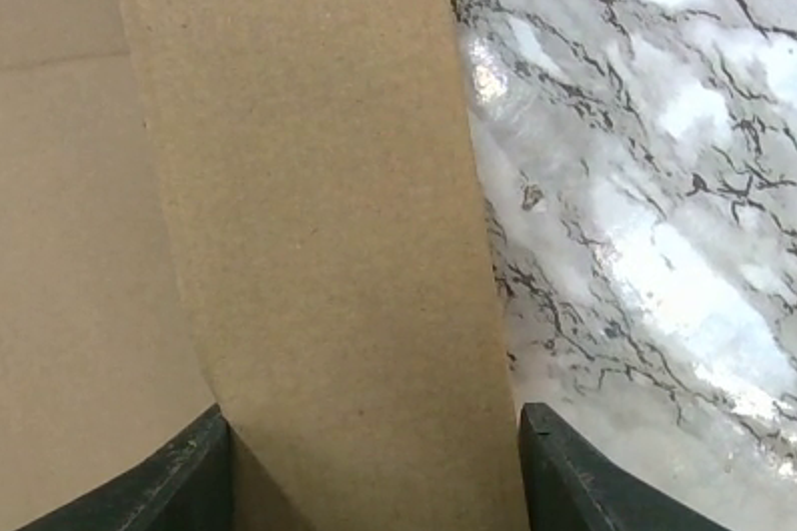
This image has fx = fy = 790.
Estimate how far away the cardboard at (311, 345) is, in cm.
12.7
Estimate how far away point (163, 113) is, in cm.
12.2
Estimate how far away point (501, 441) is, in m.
0.127
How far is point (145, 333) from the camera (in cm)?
21.8
